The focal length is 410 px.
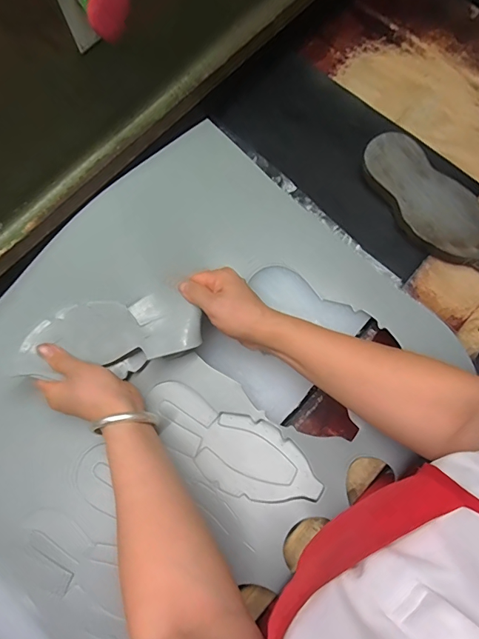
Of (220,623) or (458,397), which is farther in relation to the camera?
(458,397)

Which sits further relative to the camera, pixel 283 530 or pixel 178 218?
pixel 178 218

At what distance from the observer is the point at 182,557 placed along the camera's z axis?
0.992 feet

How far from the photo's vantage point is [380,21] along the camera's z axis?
65.6 centimetres

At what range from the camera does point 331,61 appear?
63.9cm

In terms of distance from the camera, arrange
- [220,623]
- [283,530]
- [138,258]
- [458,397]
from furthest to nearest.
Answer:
[138,258]
[283,530]
[458,397]
[220,623]

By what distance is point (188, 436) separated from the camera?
0.445 m

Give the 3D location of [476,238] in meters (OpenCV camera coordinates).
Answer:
(0.293, -0.096, 0.519)

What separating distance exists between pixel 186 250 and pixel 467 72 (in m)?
0.475

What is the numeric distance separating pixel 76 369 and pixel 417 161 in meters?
0.484

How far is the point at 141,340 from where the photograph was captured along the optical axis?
0.425 m

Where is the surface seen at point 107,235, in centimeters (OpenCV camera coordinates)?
(-17.3, -10.7, 56.3)

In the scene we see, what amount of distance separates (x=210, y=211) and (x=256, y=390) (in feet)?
0.836

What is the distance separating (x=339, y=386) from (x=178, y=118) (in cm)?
37.2

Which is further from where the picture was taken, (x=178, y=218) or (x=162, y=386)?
(x=178, y=218)

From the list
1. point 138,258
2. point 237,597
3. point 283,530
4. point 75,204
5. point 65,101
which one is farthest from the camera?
point 138,258

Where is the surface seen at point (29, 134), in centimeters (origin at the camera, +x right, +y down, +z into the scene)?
(-19.9, -17.2, 42.2)

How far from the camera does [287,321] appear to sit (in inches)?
16.05

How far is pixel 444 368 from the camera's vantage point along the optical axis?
1.226 ft

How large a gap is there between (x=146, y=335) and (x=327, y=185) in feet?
1.119

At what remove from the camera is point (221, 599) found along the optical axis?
28.5 centimetres

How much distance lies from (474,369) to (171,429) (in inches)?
13.99

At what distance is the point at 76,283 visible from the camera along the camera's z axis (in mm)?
538
